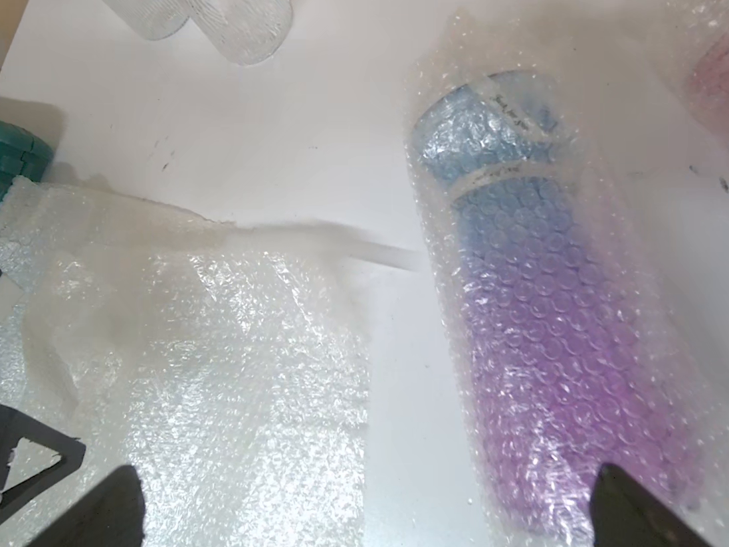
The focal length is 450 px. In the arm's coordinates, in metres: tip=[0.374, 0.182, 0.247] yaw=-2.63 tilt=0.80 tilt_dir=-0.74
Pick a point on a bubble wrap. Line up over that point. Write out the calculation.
Bubble wrap: at (585, 389)
Going straight down, the gripper lands at: (456, 420)
Offset right in the picture ≈ 0.069 m
Offset up in the picture ≈ 0.020 m
Picture right, in the arm's axes = (cos(yaw), sin(yaw)) = (cos(-2.63), sin(-2.63)) = (-0.872, -0.490)
Picture up, in the arm's axes = (-sin(yaw), cos(yaw)) = (0.490, -0.872)
Move = offset right × picture right + offset up × picture up = 0.069 × (-0.872, -0.490) + 0.020 × (0.490, -0.872) = (-0.050, -0.051) m
Goal = tip + move = (0.374, 0.182) + (-0.050, -0.051) = (0.324, 0.131) m
Distance to move = √((-0.050)² + (-0.051)²) = 0.071 m
Lined up to begin with (within 0.02 m)? 0.071 ≥ 0.02, so no
